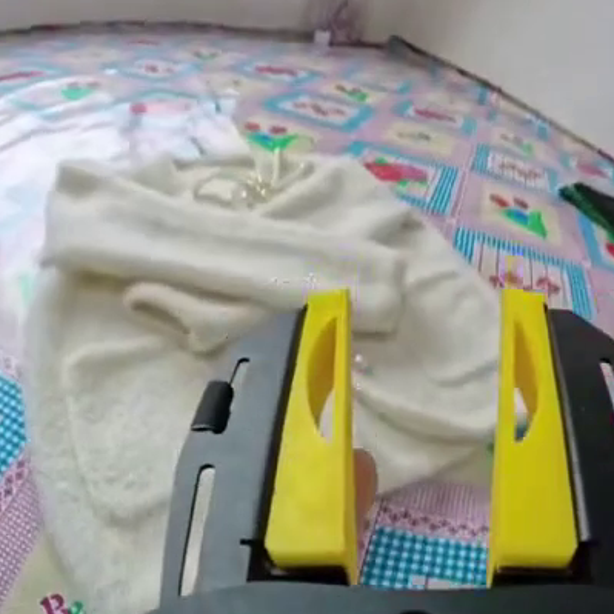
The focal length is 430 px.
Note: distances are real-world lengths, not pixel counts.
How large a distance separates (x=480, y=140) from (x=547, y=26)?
2.631 feet

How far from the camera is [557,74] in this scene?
55.33 inches

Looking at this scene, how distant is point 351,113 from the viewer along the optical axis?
1166 mm

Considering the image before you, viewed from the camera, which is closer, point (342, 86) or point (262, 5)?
point (342, 86)

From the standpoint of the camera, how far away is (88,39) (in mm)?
1494

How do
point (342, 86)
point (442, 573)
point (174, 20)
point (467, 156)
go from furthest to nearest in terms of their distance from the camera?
point (174, 20) > point (342, 86) > point (467, 156) > point (442, 573)

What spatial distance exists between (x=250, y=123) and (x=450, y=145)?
545 millimetres

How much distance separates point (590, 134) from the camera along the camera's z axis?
1.356m

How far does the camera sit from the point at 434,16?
6.218 ft

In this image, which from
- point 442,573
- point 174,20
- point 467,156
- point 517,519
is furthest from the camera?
point 174,20

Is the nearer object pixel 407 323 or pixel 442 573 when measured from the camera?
pixel 442 573

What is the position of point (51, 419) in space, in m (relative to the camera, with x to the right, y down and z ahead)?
(-0.227, 0.094, 0.347)

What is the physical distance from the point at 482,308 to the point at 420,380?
16.9 centimetres

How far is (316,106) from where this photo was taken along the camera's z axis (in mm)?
1154

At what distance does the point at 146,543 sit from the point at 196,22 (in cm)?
219.9

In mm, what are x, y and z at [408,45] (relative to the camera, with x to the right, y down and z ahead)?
(491, -1465, 2120)

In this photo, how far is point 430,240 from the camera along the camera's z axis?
64.7 centimetres

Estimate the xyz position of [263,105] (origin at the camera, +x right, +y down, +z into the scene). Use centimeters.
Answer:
(-13.5, -52.6, 109.5)

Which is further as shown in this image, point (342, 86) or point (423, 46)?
point (423, 46)

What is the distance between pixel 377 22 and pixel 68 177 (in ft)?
6.949

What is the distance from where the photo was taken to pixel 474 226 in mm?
773

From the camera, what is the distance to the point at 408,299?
54.5 cm

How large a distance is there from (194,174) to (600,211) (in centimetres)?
95.3
